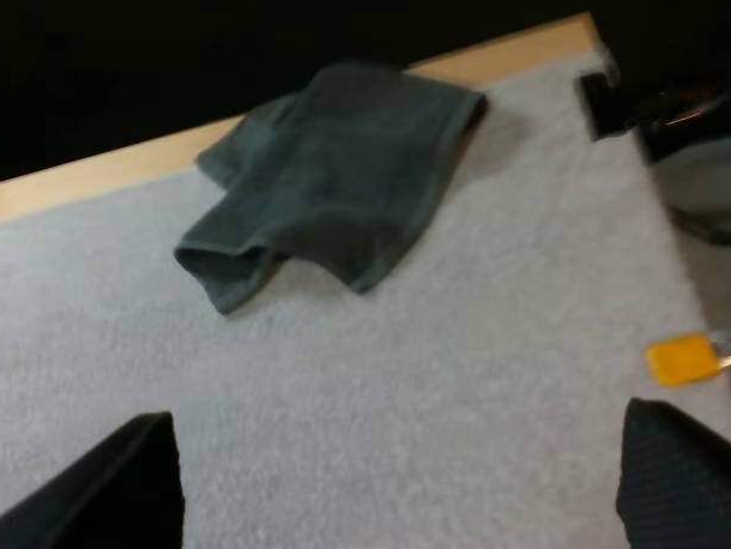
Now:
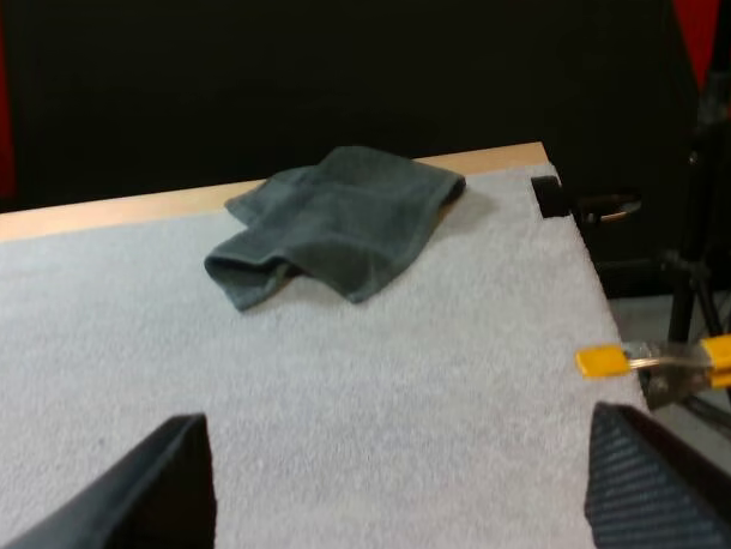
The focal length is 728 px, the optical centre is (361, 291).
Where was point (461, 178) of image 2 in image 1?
[483, 96]
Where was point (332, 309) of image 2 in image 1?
[333, 304]
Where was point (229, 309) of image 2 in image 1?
[211, 313]
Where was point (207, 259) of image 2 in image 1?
[177, 250]
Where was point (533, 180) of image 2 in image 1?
[577, 82]
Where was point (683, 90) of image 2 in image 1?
out of view
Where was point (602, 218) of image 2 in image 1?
[667, 125]
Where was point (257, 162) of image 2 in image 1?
[248, 57]
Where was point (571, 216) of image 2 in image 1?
[631, 132]
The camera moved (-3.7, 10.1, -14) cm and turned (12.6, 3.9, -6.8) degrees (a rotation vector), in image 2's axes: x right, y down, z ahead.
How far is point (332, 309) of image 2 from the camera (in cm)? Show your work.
Match in image 1: (333, 304)
Lens distortion: small
Without the rotation = (333, 304) rotated by (-12.6, -3.9, 6.8) degrees = (270, 461)
Parallax in y = 461 − 309 = 152 px
Pixels from centre = 461 − 291 = 170 px
Depth = (focal length × move down − pixels from centre × move ahead) ÷ parallax = (728 × 10.1 − 170 × (-14)) ÷ 152 = (7352.8 − (-2380)) ÷ 152 = 9732.8 ÷ 152 = 64.0 cm
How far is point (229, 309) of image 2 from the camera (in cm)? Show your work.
Match in image 1: (211, 313)
Lens distortion: small
Without the rotation = (211, 313) rotated by (-12.6, -3.9, 6.8) degrees = (142, 456)
Parallax in y = 456 − 309 = 147 px
Pixels from centre = 456 − 291 = 165 px
Depth = (focal length × move down − pixels from centre × move ahead) ÷ parallax = (728 × 10.1 − 165 × (-14)) ÷ 147 = (7352.8 − (-2310)) ÷ 147 = 9662.8 ÷ 147 = 65.7 cm
